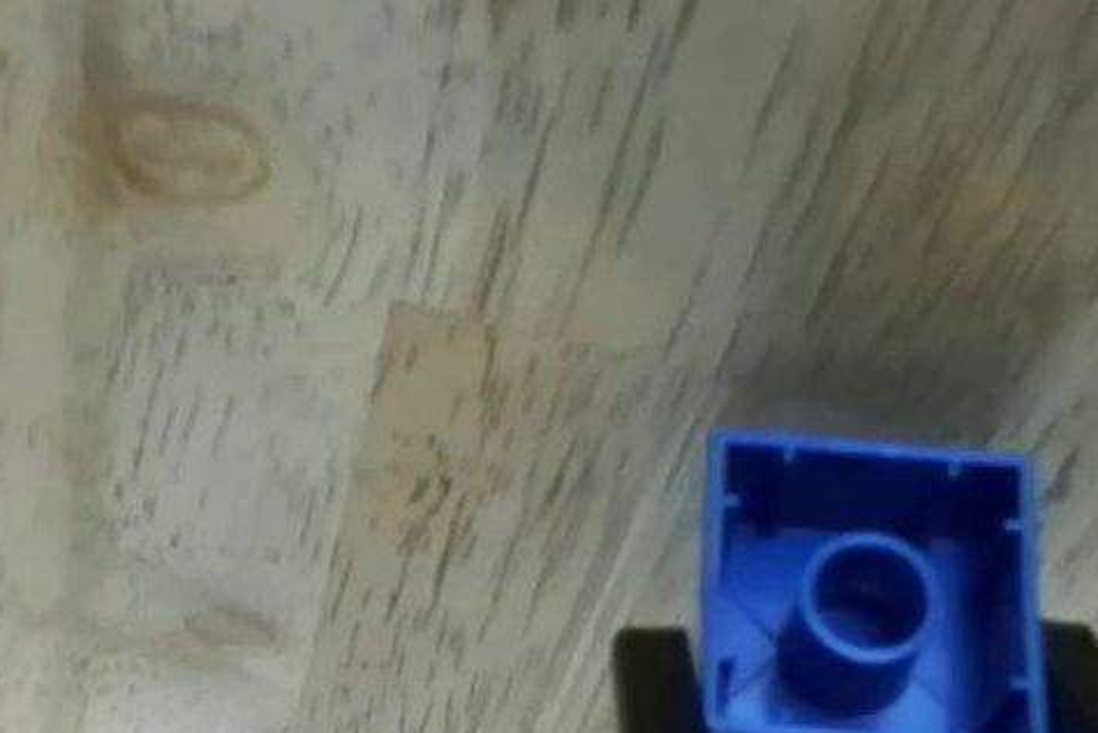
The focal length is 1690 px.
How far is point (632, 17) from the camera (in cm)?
14.5
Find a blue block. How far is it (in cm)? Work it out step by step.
Position in the image: (874, 620)
Edges: (700, 615), (1038, 632)
Size in the image = √((1038 - 700)² + (632 - 615)²) = 338 px
Physical size ≈ 3.1 cm
Depth = focal length · physical size / size in the image = 1690 · 3.1 / 338 = 15.5 cm
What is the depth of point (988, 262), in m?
0.16
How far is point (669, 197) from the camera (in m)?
0.16
